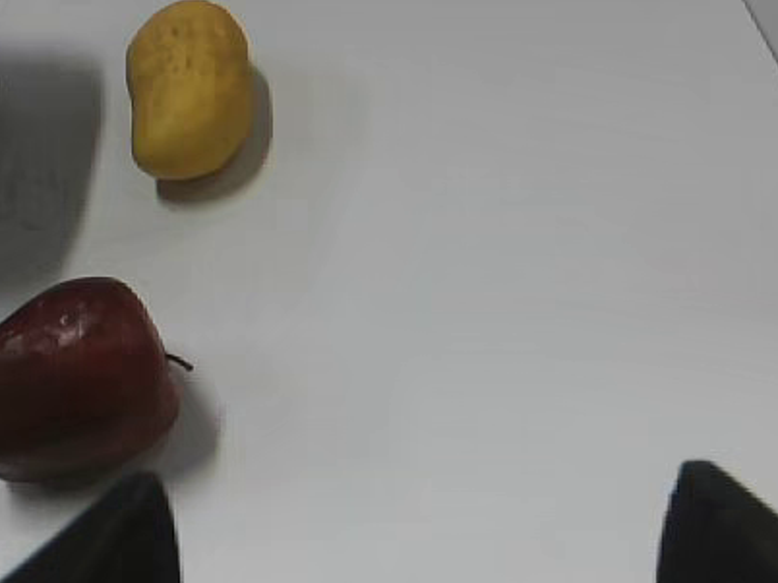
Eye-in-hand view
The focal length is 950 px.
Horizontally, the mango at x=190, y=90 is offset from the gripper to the left.
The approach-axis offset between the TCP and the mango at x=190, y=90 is 36cm.
